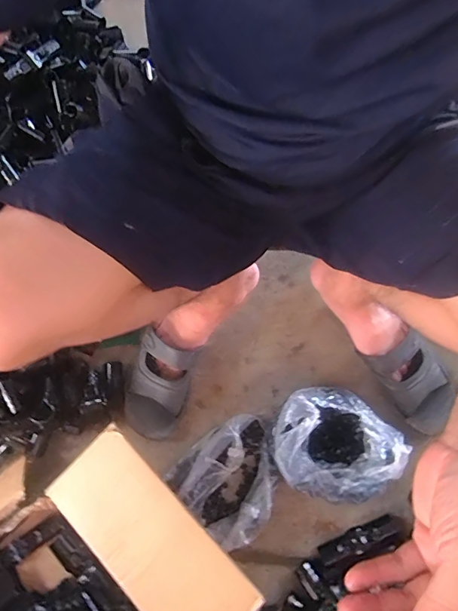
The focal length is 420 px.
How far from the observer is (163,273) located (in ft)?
1.601

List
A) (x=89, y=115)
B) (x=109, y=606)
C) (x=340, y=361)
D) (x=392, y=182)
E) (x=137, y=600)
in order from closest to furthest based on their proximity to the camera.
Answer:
(x=392, y=182) < (x=137, y=600) < (x=109, y=606) < (x=340, y=361) < (x=89, y=115)

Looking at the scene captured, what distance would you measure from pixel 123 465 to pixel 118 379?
0.182 meters

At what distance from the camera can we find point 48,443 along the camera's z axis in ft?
2.398

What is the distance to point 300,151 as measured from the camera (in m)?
0.406

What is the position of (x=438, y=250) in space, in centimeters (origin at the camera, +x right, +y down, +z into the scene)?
(22.0, -5.8, 44.5)

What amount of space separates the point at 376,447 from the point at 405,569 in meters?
0.382

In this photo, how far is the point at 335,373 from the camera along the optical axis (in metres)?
0.750

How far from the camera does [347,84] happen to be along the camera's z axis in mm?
284

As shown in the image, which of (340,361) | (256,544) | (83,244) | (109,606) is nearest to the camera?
(83,244)

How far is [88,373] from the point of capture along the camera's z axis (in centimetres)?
73.5

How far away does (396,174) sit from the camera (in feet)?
1.554

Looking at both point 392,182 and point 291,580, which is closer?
point 392,182

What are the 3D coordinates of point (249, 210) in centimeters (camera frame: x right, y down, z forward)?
(2.4, -11.1, 50.0)

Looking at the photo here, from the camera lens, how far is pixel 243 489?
2.312ft

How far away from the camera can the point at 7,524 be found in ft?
1.963

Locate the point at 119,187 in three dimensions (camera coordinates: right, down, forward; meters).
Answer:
(-0.110, -0.118, 0.426)

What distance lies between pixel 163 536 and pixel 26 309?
0.380m

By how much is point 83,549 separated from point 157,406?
23.7cm

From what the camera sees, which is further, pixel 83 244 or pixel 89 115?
pixel 89 115

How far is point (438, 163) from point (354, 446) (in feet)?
1.456

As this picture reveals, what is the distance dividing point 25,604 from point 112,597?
12.1 centimetres

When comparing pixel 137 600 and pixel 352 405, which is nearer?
pixel 137 600
